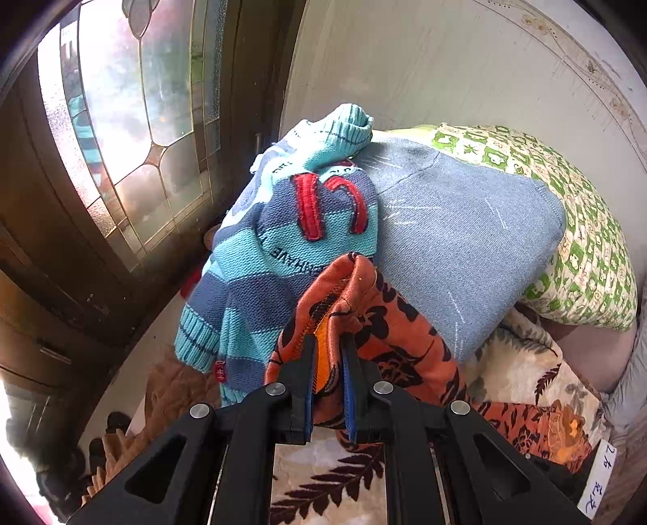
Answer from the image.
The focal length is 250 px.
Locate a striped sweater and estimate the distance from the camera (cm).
[283, 259], 19.3 centimeters
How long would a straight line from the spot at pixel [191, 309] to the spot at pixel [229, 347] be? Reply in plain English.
As the crow flies, the spot at pixel [191, 309] to the spot at pixel [229, 347] is 4.9 centimeters.
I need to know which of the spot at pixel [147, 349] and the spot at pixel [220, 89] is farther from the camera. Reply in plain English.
Seen from the camera, of the spot at pixel [147, 349] and the spot at pixel [220, 89] the further one is the spot at pixel [147, 349].
